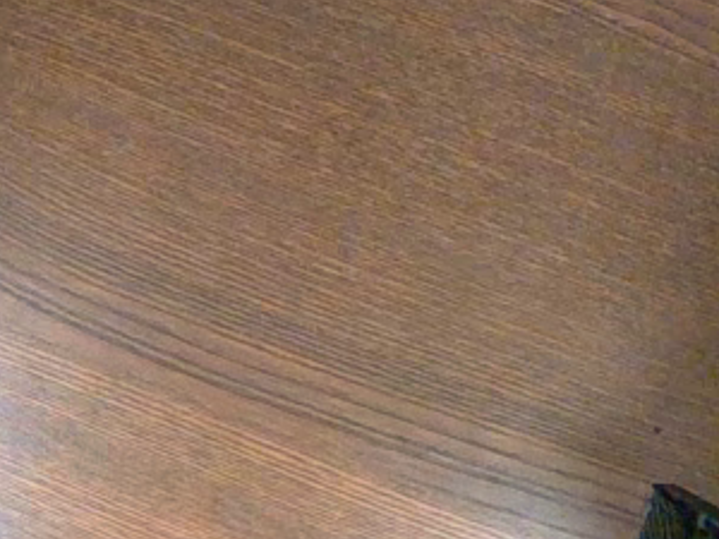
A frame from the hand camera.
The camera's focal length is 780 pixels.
lens-to-point at (693, 343) distance - 11.1 in.
the point at (415, 245) z distance from camera - 10.9 in.
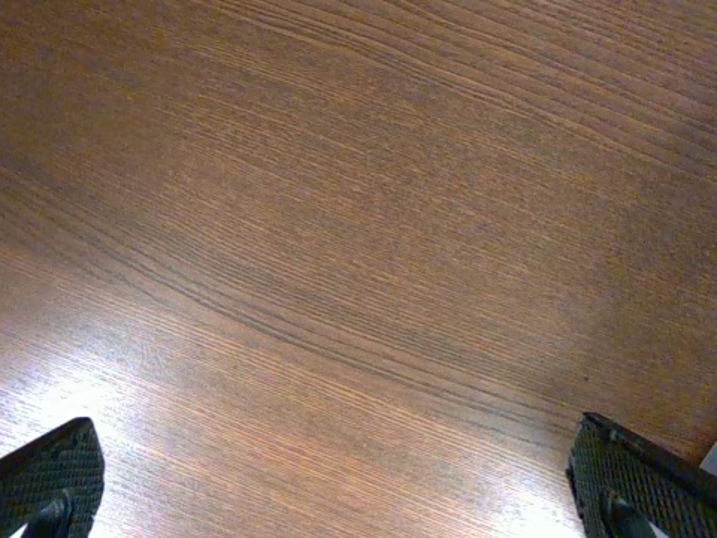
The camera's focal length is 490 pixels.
lens-to-point at (408, 232) distance - 10.7 in.
the point at (577, 224) z distance from camera - 10.3 in.
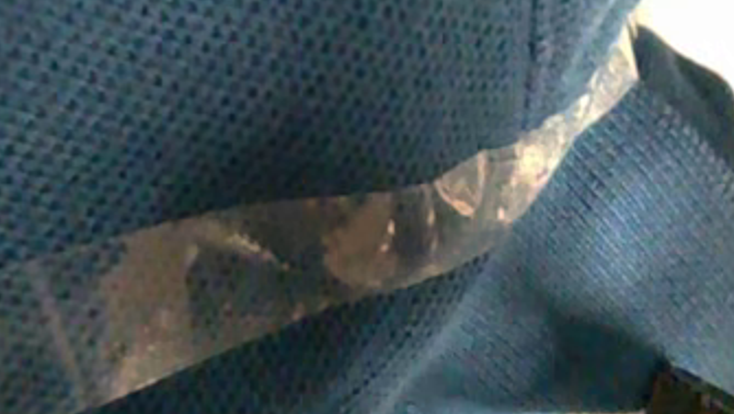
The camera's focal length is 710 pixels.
lens-to-point at (627, 309) distance - 3.7 in.
the point at (426, 314) z distance from camera - 3.1 in.
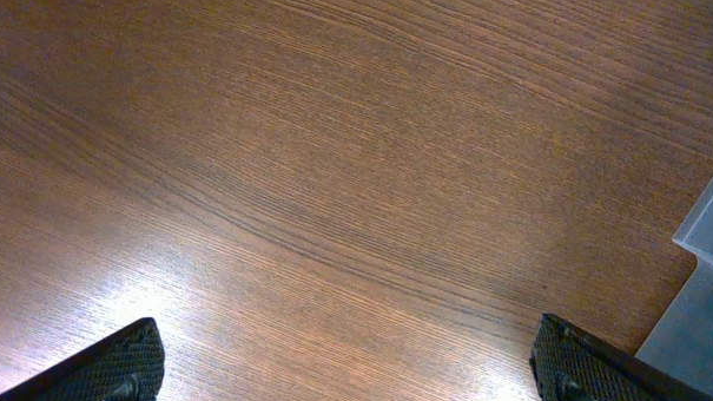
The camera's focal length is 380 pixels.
lens-to-point at (34, 240) distance - 12.4 in.
the point at (560, 186) z distance from camera - 10.3 in.
